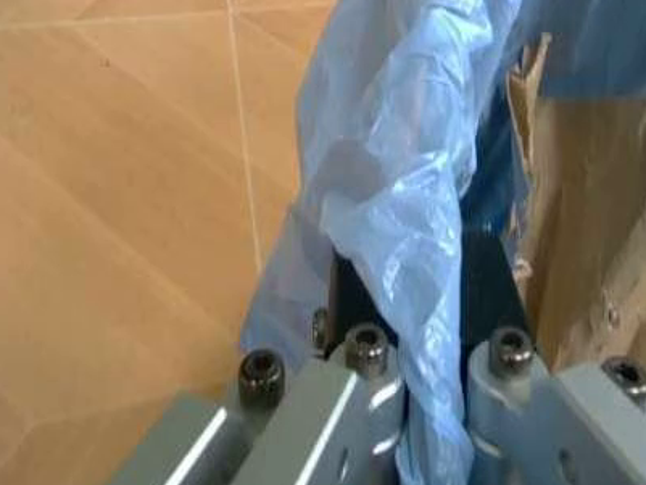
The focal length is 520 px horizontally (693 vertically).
Between point (97, 161) and point (53, 472), which is nearer the lens?
[A] point (53, 472)
[B] point (97, 161)

A

What's the distance to point (79, 389) from the camera position?
[A] 319 millimeters
[B] 491 millimeters

B

How far away from the viewer does point (66, 192) sit?
[A] 581 millimeters
[B] 310 millimeters

A

In terms of distance from the camera, does point (258, 41) exceed point (147, 358)?
[A] No
[B] Yes

B

Less than 370 millimeters from the camera: is that where point (4, 440) is?
[A] Yes
[B] No

B

If I drew a straight line from point (79, 389) to point (97, 161), how long would it be?
[A] 202 millimeters
[B] 101 millimeters

A

